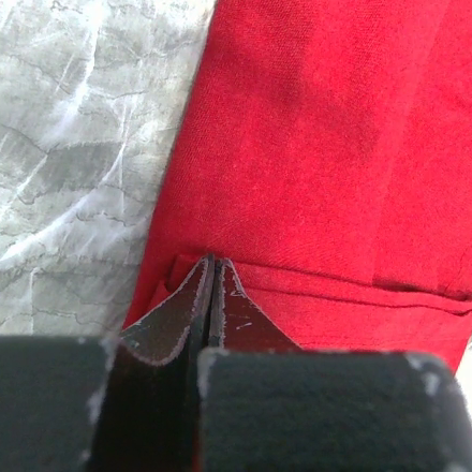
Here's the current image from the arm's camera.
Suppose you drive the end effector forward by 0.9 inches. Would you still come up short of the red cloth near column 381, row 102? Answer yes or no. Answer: Yes
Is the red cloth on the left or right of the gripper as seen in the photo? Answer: Right
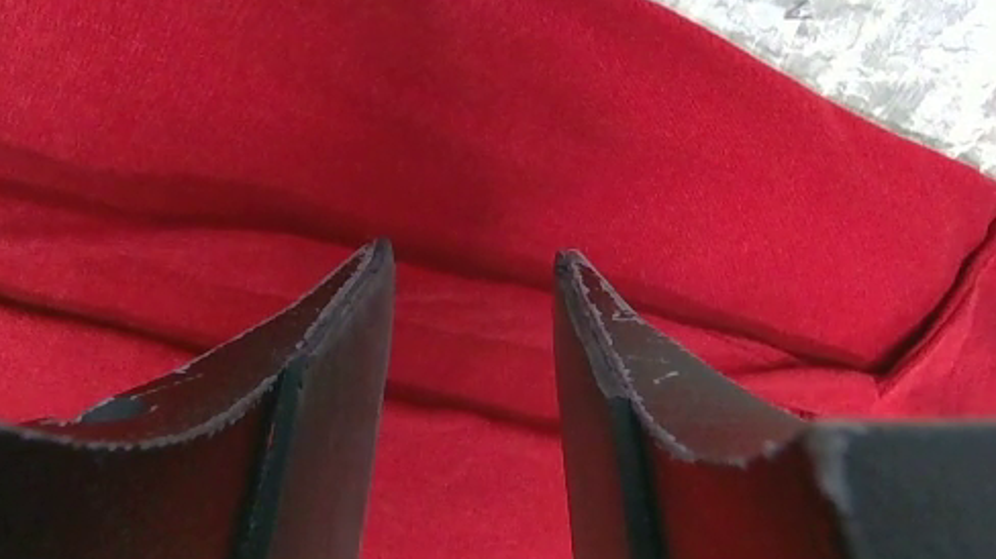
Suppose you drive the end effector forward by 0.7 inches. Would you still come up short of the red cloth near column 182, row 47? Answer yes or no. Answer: Yes
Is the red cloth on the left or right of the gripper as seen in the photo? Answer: Left
